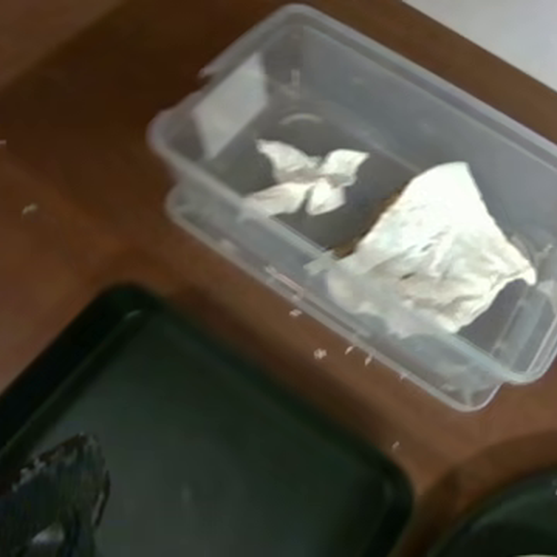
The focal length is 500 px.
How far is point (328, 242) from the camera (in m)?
0.447
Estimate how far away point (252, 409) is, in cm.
38.4
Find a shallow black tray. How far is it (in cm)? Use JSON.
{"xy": [248, 480], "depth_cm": 36.4}
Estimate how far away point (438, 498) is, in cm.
37.5
